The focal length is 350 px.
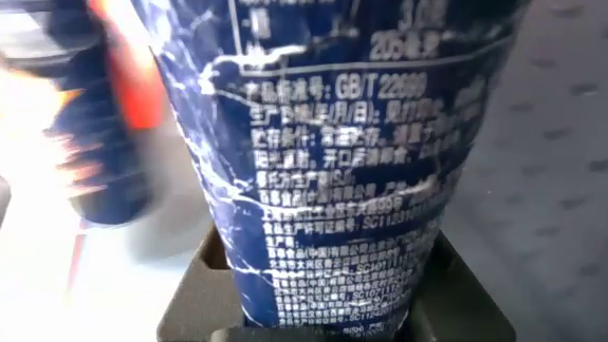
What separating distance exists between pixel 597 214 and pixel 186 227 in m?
0.273

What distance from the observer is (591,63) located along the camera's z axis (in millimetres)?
164

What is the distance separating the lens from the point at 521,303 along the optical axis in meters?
0.223

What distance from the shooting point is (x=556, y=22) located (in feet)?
0.580

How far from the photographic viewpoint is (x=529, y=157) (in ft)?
0.683

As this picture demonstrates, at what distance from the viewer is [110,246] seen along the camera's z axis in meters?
0.279

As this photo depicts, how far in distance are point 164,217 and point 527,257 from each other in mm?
277

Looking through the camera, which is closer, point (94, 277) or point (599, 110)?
point (599, 110)

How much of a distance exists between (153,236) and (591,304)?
0.297 m

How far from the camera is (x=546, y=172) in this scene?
0.650 ft

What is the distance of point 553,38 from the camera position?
17.9 centimetres

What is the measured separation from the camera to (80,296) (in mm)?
251

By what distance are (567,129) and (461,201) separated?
10.8 centimetres

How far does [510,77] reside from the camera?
8.24 inches

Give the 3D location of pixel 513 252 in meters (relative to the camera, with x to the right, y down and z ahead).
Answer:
(0.141, 0.055, 0.235)

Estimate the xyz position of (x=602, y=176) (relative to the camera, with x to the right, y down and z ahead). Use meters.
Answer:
(0.142, 0.003, 0.169)

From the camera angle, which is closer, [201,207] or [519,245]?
[519,245]

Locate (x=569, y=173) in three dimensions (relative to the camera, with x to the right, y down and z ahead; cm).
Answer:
(13.9, 0.1, 18.5)

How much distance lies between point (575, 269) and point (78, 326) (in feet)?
1.039

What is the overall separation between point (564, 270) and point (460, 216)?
0.086m

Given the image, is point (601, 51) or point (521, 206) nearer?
point (601, 51)

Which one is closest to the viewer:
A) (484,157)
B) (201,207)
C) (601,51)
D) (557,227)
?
(601,51)

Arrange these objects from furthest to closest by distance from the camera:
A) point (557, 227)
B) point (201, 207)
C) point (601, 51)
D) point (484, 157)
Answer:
point (201, 207), point (484, 157), point (557, 227), point (601, 51)
